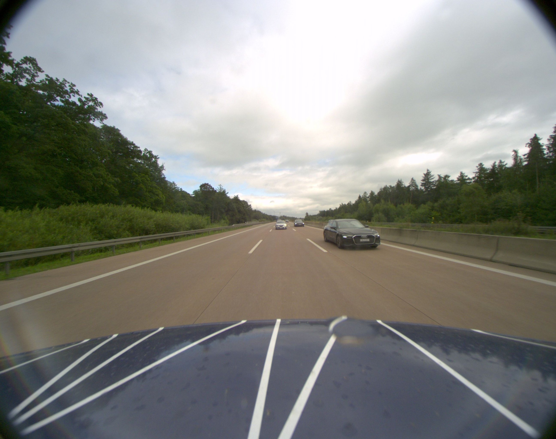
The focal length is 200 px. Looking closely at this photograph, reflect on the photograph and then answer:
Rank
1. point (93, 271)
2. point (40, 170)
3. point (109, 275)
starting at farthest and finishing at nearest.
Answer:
point (40, 170) > point (93, 271) > point (109, 275)

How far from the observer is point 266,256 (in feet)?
29.0

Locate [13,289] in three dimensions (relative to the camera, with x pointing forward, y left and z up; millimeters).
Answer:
(5333, 7244, -1858)

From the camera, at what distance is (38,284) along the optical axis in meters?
5.77

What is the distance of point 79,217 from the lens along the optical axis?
15.2 metres

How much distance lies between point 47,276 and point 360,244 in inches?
543

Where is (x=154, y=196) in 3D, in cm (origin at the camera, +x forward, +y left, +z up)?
(4197, 2686, 543)

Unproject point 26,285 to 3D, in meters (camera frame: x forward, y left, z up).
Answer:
(5.69, 7.35, -1.86)

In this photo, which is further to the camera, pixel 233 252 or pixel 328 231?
pixel 328 231

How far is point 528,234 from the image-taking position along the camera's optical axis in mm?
6555

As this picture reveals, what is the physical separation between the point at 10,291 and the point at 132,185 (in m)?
44.0

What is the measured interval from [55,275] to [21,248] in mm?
3978

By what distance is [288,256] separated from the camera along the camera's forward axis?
28.2 feet

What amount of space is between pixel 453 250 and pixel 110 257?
15164 millimetres

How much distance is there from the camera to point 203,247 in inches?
504

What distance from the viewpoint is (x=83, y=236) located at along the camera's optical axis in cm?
1329

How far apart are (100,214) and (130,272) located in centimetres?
1367

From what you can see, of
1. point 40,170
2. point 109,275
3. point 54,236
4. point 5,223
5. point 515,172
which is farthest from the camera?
point 515,172

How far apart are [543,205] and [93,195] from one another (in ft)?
233

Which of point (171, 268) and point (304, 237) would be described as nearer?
point (171, 268)

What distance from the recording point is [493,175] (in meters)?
61.8

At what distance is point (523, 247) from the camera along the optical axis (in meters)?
5.41

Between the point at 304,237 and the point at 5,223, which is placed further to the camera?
the point at 304,237
